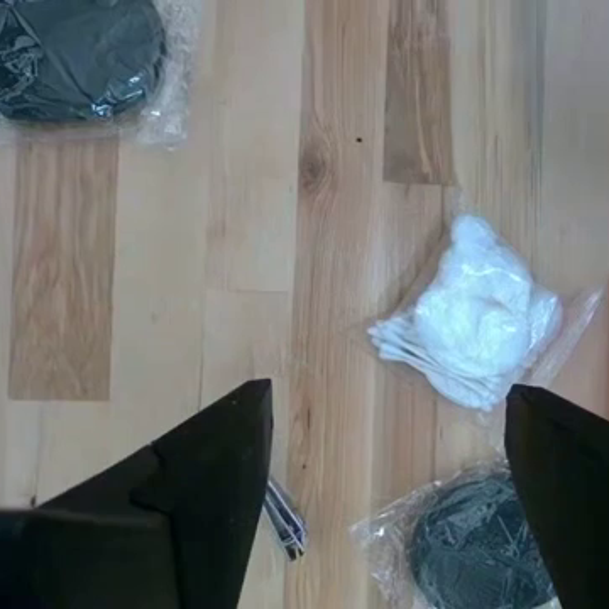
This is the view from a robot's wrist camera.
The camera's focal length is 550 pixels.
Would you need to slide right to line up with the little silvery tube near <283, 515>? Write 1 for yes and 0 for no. 0
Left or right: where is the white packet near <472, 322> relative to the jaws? right
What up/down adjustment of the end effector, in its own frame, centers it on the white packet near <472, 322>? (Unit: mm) down 44
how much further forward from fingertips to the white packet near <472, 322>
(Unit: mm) 150
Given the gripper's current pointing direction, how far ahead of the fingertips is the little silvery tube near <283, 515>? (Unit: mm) 117
